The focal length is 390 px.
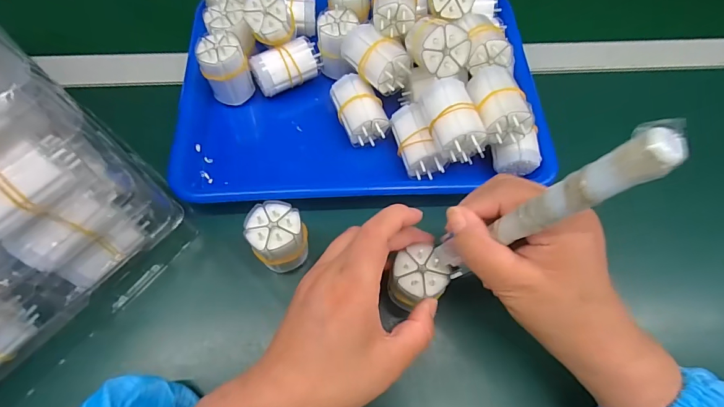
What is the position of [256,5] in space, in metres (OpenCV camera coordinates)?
(-0.092, -0.172, 0.336)

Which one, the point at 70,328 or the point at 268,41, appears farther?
the point at 268,41

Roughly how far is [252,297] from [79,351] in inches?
5.18

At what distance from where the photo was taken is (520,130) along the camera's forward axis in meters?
0.306

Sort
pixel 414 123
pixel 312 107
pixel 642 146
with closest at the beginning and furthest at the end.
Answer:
pixel 642 146
pixel 414 123
pixel 312 107

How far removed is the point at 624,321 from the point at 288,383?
194 millimetres

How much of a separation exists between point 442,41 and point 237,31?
189mm

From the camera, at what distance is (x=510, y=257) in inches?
8.59

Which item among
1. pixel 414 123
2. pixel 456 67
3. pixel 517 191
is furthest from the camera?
pixel 414 123

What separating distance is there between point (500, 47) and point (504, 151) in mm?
87

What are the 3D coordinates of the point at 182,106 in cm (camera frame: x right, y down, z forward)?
(-16.2, -8.8, 34.8)

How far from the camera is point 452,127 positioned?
0.962 feet

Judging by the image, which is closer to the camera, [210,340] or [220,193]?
[210,340]

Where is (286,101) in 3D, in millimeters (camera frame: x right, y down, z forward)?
(-75, -102, 388)

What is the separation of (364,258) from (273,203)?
0.094m

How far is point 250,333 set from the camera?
0.980ft

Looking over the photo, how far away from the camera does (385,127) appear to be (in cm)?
35.3

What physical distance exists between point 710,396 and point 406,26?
1.121 ft

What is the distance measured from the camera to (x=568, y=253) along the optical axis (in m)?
0.208

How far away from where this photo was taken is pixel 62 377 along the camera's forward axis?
0.941 ft

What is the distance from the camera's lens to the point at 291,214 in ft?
0.906

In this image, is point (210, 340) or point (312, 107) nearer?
point (210, 340)

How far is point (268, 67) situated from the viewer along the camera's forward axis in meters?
0.357
